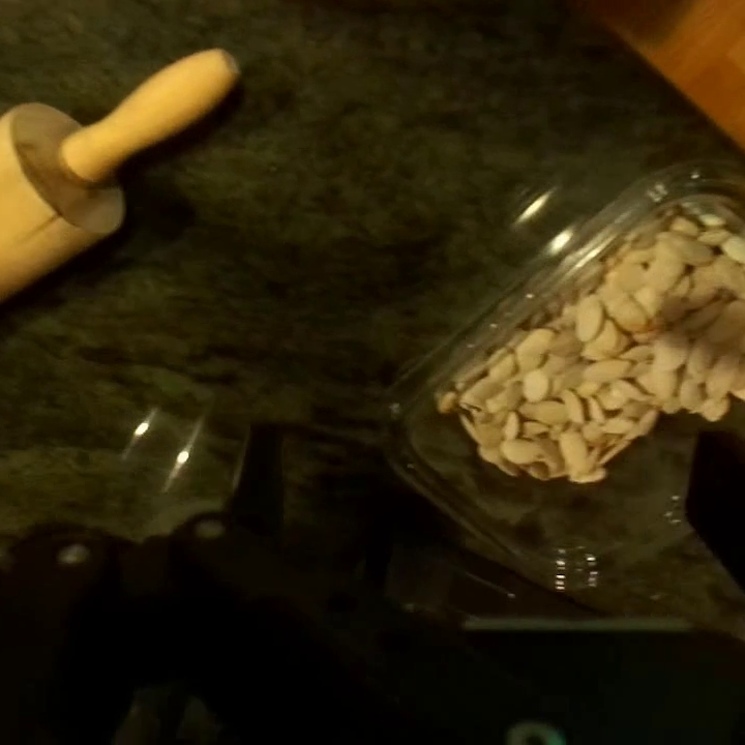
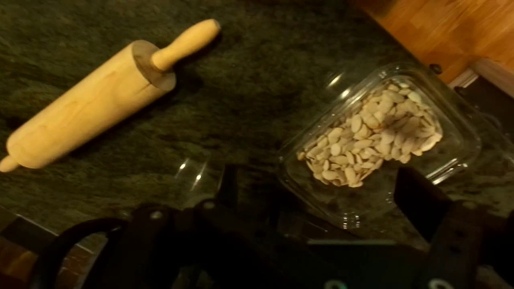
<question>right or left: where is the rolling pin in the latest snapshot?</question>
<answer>Left</answer>
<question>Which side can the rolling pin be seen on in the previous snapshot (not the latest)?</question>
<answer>Left</answer>
